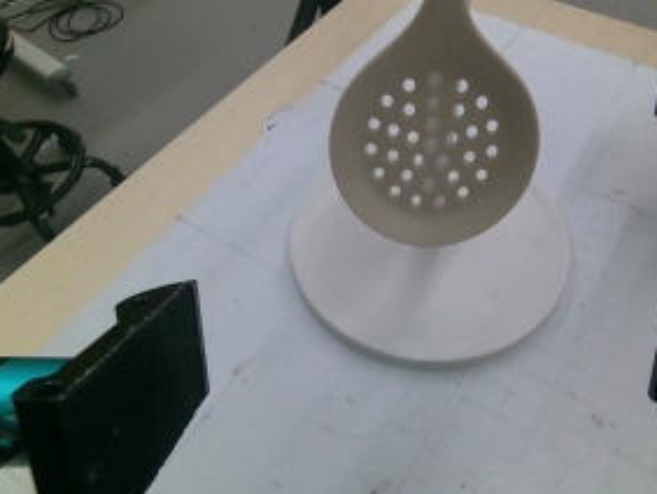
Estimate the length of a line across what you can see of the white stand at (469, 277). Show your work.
Actual span ≈ 19.2 cm
Edges: (294, 267), (564, 283)
Span in pixels = √((564 - 294)² + (283 - 267)²) = 270 px
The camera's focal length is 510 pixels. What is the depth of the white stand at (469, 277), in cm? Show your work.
Distance = focal length · actual span / span in pixels = 510 · 19.2 / 270 = 36.3 cm
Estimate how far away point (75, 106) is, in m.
1.467
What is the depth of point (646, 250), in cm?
38.6
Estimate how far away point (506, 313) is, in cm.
34.4
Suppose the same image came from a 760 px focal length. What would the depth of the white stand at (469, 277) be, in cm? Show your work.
Distance = focal length · actual span / span in pixels = 760 · 19.2 / 270 = 54.0 cm
